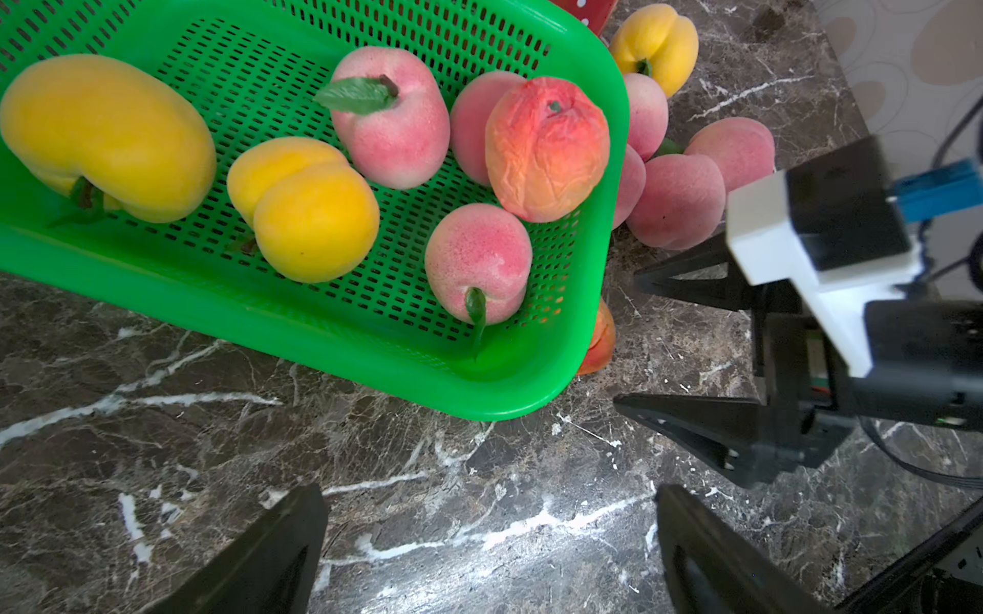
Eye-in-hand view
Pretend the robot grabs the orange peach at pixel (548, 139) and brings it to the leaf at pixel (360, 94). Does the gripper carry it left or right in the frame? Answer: left
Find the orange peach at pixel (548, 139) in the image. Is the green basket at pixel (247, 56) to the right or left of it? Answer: left
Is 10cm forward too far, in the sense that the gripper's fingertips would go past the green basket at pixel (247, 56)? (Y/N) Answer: N
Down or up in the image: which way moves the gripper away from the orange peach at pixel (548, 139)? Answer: down
